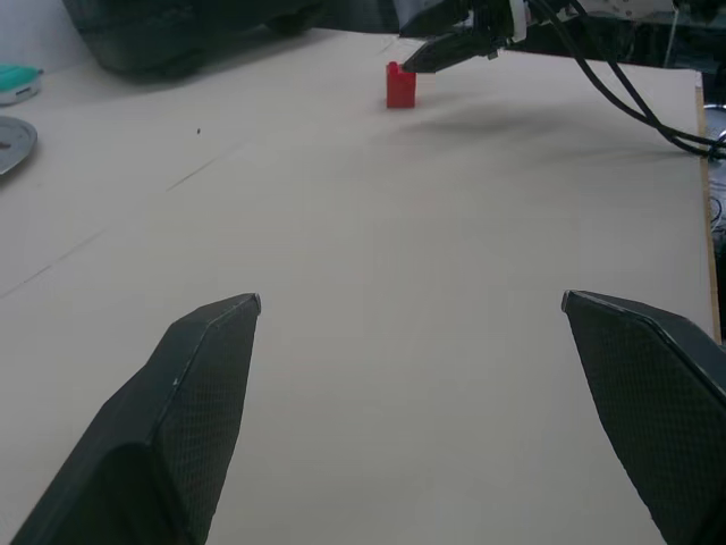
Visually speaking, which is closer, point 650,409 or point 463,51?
point 650,409

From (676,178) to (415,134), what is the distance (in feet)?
0.717

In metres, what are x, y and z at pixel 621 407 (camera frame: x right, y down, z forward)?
(0.046, 0.024, 0.079)

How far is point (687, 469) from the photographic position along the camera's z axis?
0.063m

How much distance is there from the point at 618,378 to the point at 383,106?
448mm

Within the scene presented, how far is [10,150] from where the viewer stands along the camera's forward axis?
0.419m

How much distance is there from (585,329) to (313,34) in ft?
2.543

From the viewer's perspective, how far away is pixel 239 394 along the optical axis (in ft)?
0.279

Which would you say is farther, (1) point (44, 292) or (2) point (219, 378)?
(1) point (44, 292)

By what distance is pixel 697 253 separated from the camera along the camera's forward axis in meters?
0.283

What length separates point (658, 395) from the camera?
70 mm

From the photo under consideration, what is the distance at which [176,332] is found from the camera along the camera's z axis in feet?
0.241

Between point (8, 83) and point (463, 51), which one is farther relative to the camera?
point (8, 83)

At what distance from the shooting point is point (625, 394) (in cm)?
7.8

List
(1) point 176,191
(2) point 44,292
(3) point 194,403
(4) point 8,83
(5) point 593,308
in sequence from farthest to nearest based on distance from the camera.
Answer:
(4) point 8,83
(1) point 176,191
(2) point 44,292
(5) point 593,308
(3) point 194,403

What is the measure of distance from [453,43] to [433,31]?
20 mm

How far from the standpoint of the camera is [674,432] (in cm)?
6.6

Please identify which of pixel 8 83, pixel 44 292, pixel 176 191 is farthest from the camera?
pixel 8 83

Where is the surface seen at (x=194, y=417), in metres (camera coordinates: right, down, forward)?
(-0.025, 0.021, 0.065)

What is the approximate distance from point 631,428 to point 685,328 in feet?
0.064

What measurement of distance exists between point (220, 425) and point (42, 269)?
0.289 meters

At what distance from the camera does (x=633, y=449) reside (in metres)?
0.075

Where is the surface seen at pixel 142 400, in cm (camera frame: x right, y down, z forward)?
(-3.0, 1.7, 6.0)
